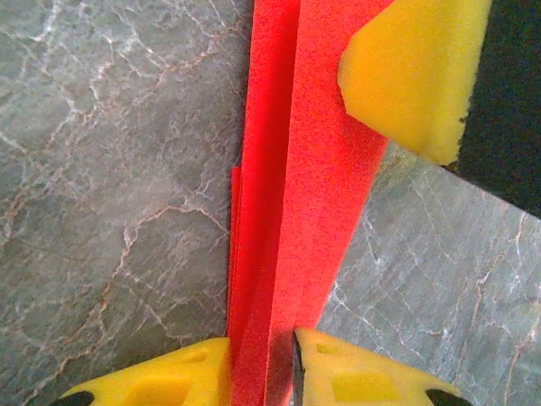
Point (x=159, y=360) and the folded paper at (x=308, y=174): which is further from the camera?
the folded paper at (x=308, y=174)

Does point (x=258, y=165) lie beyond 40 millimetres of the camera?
yes

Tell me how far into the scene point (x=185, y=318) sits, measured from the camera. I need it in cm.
8.7 centimetres

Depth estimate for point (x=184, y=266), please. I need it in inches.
3.4 inches

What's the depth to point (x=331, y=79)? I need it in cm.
9.6 centimetres

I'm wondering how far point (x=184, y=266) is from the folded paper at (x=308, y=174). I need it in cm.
3.9 centimetres

